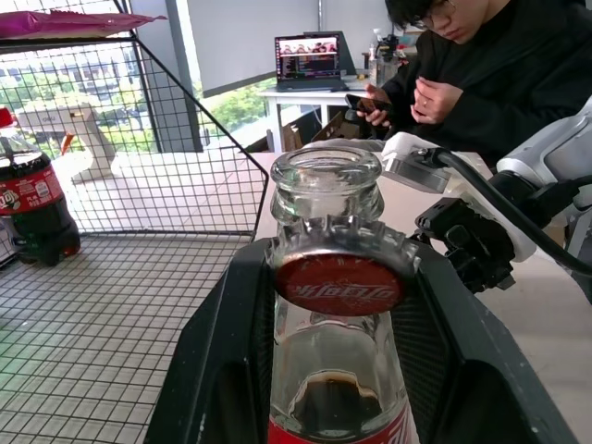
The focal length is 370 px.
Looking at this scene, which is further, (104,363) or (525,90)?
(525,90)

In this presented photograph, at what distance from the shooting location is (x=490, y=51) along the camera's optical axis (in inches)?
32.44

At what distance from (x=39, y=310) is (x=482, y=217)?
34.0cm

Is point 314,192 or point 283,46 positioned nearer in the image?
point 314,192

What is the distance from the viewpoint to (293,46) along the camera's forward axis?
1.684m

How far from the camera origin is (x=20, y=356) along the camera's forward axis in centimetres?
25.5

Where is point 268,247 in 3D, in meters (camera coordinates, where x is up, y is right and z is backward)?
(-0.005, -0.006, -0.083)

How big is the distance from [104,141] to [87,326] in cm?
37.2

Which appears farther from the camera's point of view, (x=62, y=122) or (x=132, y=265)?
(x=62, y=122)

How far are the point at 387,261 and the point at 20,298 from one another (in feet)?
1.167

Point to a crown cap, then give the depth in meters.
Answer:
[339, 282], 0.074 meters

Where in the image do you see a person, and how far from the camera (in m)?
[480, 66], 0.836 m

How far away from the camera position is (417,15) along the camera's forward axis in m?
0.773

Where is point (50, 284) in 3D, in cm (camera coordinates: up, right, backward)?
(-5.3, -22.4, -32.8)

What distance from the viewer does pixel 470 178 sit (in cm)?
20.2

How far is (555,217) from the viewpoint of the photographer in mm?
240

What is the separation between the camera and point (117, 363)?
0.805 feet

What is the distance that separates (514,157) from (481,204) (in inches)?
1.92

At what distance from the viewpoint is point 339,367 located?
0.098 meters
